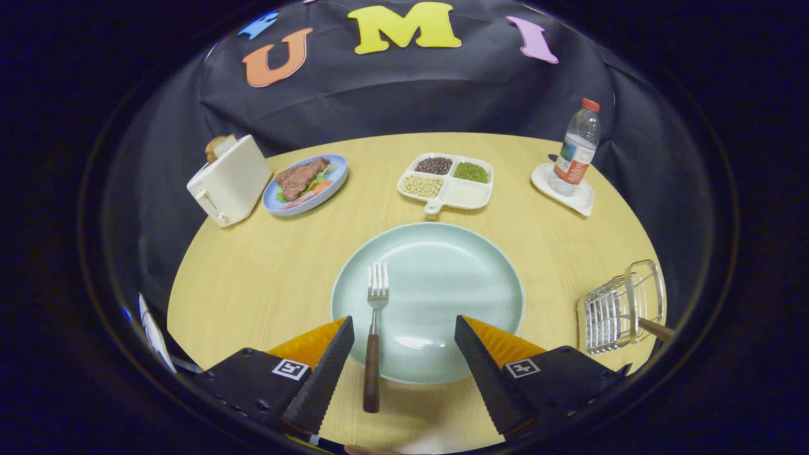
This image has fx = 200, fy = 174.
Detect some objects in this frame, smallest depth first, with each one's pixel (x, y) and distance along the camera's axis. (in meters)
1. fork with wooden handle: [378, 285]; 0.218 m
2. light green plate: [438, 273]; 0.226 m
3. white divided tray: [454, 193]; 0.320 m
4. steak: [293, 181]; 0.357 m
5. blue plate: [339, 175]; 0.377 m

